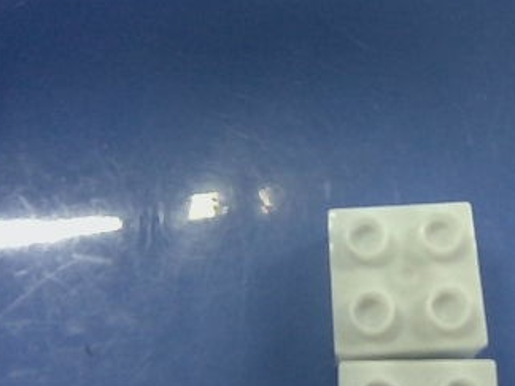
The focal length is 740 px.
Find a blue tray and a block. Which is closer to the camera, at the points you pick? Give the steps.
Blue tray: pixel (156, 37), depth ≈ 19.8 cm
Block: pixel (407, 291), depth ≈ 15.4 cm
Comparison: 15.4 < 19.8
Closer: block
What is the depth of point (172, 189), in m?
0.182
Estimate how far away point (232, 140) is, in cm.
18.8
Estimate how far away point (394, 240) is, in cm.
15.8
